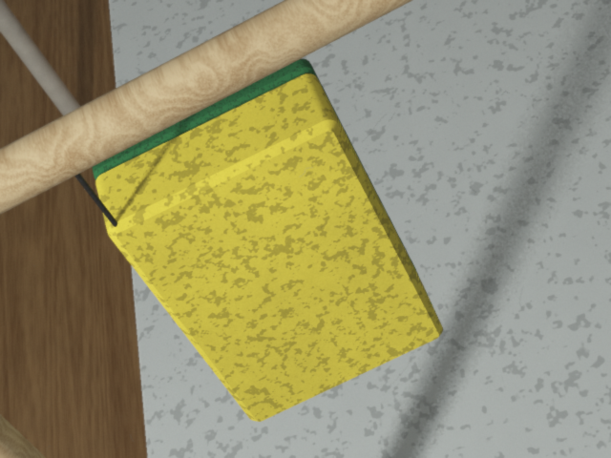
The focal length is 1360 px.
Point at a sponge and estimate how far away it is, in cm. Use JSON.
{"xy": [268, 243], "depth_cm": 37.5}
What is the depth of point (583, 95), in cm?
71.5
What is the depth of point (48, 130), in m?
0.33
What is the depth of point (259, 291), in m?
0.39
